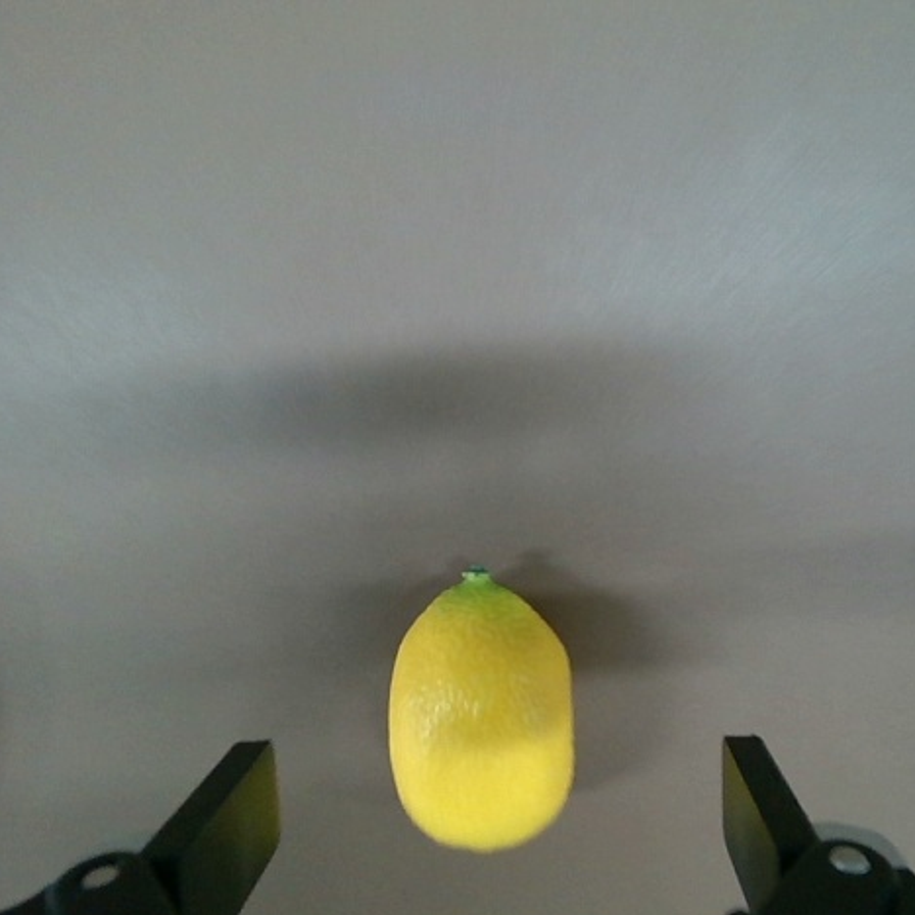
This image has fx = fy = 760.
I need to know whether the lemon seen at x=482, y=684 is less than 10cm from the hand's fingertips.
Yes
